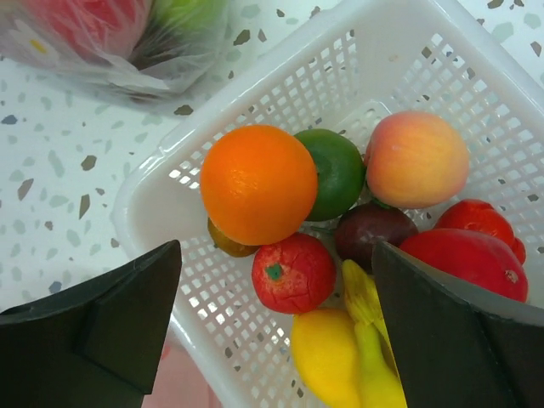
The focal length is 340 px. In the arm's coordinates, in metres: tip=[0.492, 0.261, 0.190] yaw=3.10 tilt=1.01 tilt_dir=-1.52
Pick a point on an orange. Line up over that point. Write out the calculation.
Orange: pixel (257, 173)
Going straight down, the gripper lands at: (297, 249)
Error right in the image ≈ -0.016 m
Error up in the image ≈ 0.042 m
Image right, in the arm's axes = (cos(yaw), sin(yaw)) = (cos(3.10), sin(3.10)) = (-0.999, 0.042)
Image up, in the arm's axes = (-sin(yaw), cos(yaw)) = (-0.042, -0.999)
Move = error right × image right + error up × image up = -0.016 × (-0.999, 0.042) + 0.042 × (-0.042, -0.999) = (0.014, -0.043) m
New position = tip + move = (0.492, 0.261) + (0.014, -0.043) = (0.506, 0.218) m
Distance to move = √(0.014² + (-0.043)²) = 0.045 m
Already lined up (within 0.02 m)? 0.045 ≥ 0.02, so no
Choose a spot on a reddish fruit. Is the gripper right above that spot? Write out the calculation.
Reddish fruit: pixel (293, 272)
Going straight down, the gripper lands at: (297, 249)
Error right in the image ≈ -0.002 m
Error up in the image ≈ -0.016 m
Image right, in the arm's axes = (cos(yaw), sin(yaw)) = (cos(3.10), sin(3.10)) = (-0.999, 0.042)
Image up, in the arm's axes = (-sin(yaw), cos(yaw)) = (-0.042, -0.999)
Move = error right × image right + error up × image up = -0.002 × (-0.999, 0.042) + (-0.016) × (-0.042, -0.999) = (0.003, 0.016) m
New position = tip + move = (0.492, 0.261) + (0.003, 0.016) = (0.495, 0.277) m
Distance to move = √(0.003² + 0.016²) = 0.016 m
Lined up (within 0.02 m)? 0.016 < 0.02, so yes
